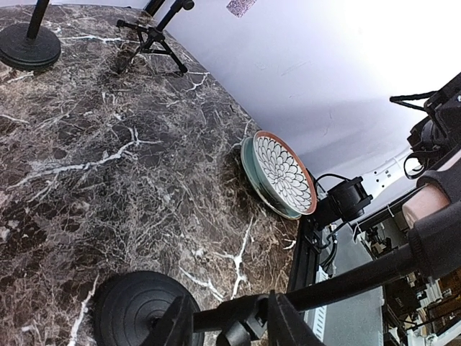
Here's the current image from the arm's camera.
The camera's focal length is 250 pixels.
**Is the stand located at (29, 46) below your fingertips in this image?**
no

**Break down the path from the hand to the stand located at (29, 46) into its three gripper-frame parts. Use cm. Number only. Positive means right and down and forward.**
-27.5, -15.3, +22.5

